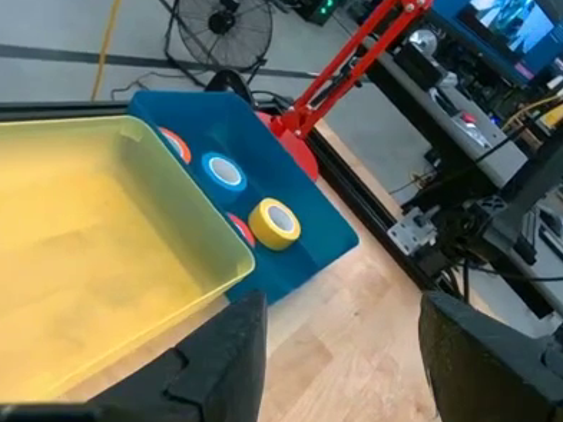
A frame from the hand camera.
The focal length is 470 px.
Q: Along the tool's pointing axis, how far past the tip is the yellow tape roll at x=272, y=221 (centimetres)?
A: 41.4
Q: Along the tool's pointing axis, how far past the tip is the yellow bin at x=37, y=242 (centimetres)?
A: 23.8
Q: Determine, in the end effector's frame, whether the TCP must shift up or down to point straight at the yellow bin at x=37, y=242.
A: down
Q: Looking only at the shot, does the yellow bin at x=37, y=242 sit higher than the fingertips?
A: yes
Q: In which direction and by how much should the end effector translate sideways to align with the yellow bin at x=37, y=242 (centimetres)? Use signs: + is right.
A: -21.5
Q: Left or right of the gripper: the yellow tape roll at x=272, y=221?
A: left
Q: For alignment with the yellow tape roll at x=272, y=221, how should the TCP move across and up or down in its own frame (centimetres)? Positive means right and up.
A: [-4.0, -12.7]
